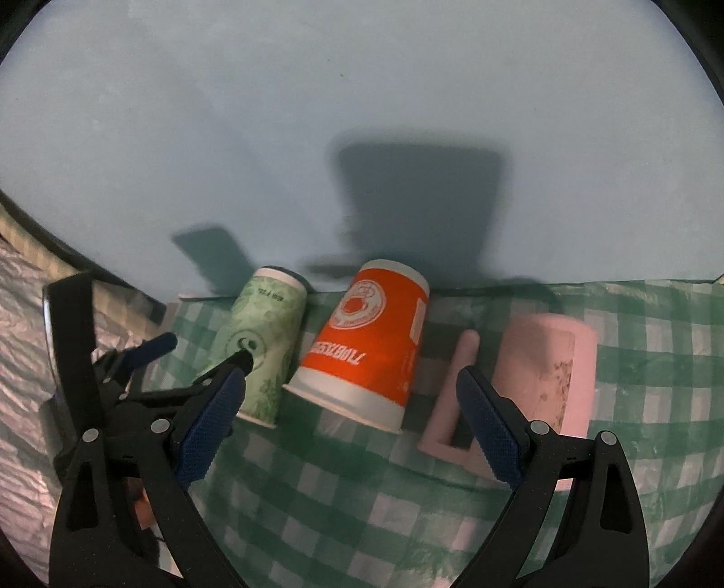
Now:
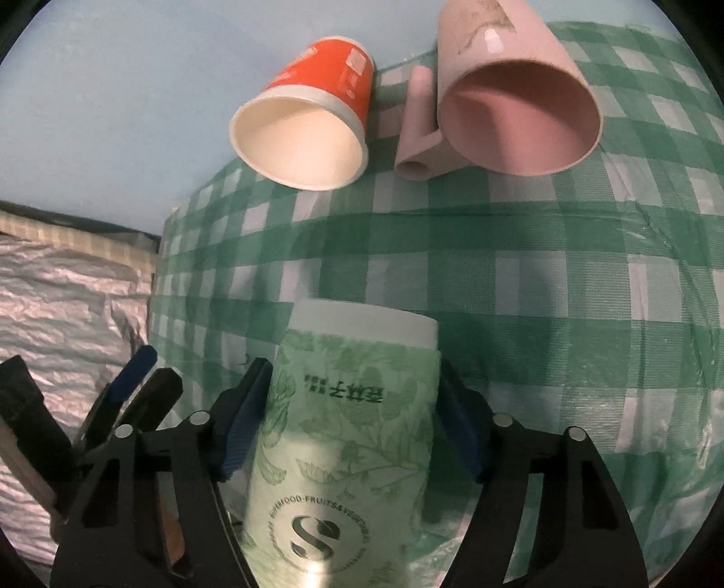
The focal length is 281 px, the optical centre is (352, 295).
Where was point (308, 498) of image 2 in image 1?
out of view
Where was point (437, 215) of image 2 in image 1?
[435, 484]
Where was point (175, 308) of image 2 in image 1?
hidden
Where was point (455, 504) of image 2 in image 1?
out of view
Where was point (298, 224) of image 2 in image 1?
[321, 434]
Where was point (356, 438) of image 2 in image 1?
out of view
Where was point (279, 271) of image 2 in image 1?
[299, 466]
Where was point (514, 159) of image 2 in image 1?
hidden
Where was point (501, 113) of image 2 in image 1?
hidden
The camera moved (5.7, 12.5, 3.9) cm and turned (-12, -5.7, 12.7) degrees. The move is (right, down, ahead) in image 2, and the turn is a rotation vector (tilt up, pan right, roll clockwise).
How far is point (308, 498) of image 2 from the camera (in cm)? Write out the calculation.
Match in image 1: out of view, so can't triangulate
Estimated depth ≈ 6.5 cm
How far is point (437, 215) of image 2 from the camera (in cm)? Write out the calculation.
Match in image 1: (435, 484)
Lens distortion: too large to triangulate
Estimated depth ≈ 13.8 cm
